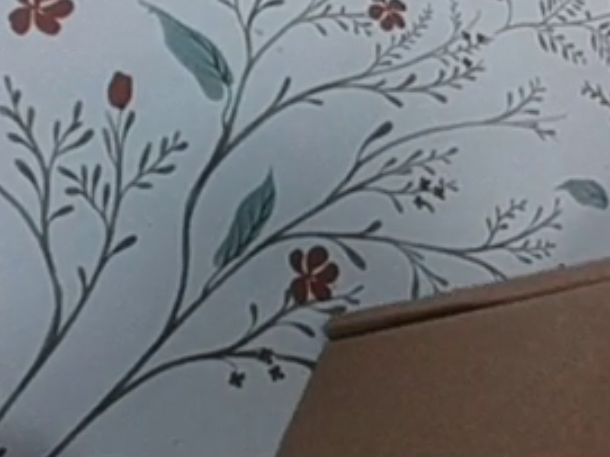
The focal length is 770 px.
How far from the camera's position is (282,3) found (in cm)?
21.0

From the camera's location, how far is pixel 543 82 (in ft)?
0.84

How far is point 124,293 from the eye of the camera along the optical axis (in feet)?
0.56

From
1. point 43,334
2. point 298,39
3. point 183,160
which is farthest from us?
point 298,39

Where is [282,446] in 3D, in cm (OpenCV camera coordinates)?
(-0.6, 5.2, 17.9)

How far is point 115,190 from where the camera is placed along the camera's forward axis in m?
0.17

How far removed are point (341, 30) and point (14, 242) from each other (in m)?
0.11

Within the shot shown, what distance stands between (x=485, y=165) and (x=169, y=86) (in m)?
0.10

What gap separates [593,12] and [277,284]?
18.3 cm

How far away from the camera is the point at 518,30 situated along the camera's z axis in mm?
258

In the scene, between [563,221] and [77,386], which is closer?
[77,386]

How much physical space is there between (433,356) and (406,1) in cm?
13.1

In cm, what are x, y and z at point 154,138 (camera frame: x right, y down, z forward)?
(-3.6, -2.2, 18.3)

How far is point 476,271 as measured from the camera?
0.22 meters

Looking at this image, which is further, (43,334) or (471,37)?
(471,37)

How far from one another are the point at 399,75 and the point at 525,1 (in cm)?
7.5

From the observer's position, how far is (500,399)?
0.12 m

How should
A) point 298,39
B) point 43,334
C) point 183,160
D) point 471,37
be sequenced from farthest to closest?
point 471,37
point 298,39
point 183,160
point 43,334

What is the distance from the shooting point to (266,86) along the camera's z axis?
0.661 feet

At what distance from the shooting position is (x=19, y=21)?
0.564 feet

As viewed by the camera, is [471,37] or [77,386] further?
[471,37]

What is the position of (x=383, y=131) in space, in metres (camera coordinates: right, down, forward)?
(0.022, -0.028, 0.217)
